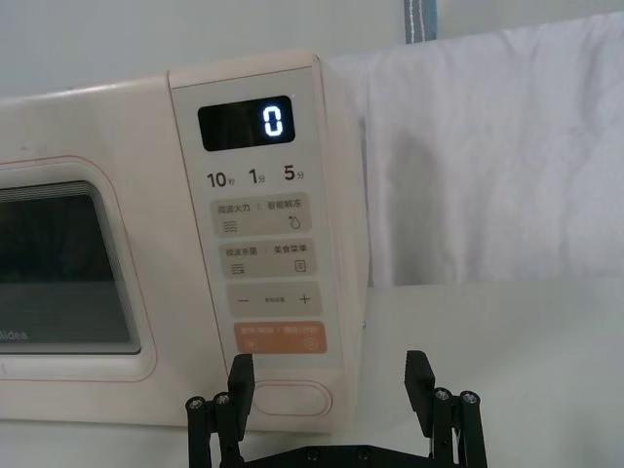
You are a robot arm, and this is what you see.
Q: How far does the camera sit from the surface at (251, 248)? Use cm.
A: 22.5
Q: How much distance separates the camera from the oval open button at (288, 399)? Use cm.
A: 25.3
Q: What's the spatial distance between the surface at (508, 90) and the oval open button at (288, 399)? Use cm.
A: 46.1
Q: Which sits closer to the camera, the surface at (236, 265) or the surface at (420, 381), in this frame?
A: surface at (420, 381)
